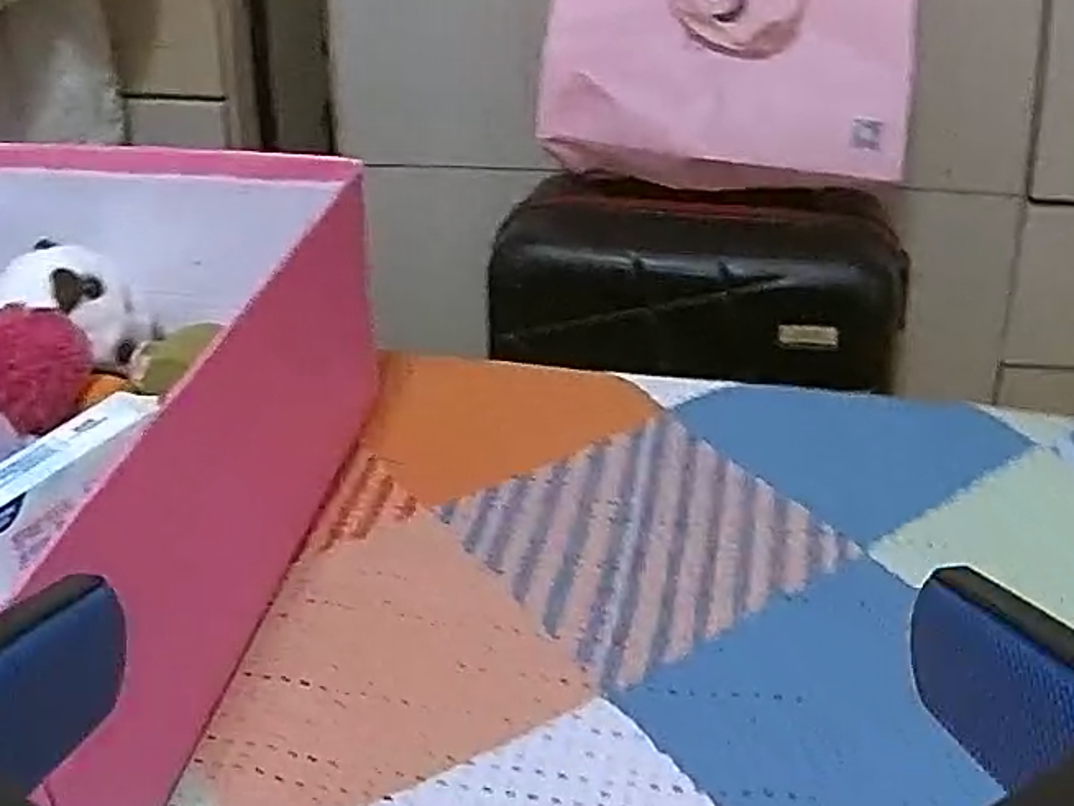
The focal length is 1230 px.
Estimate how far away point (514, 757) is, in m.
0.35
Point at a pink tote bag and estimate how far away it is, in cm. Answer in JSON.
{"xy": [731, 32], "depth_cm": 102.1}
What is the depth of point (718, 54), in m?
1.02
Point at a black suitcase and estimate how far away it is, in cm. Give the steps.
Location: (603, 276)
Edges: (490, 264), (904, 294)
Apparent size = sqrt((904 - 490)^2 + (294 - 264)^2) = 415 px
Actual size: about 35.6 cm
Depth = focal length * actual size / apparent size = 1230 * 35.6 / 415 = 105.5 cm
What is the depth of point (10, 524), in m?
0.37
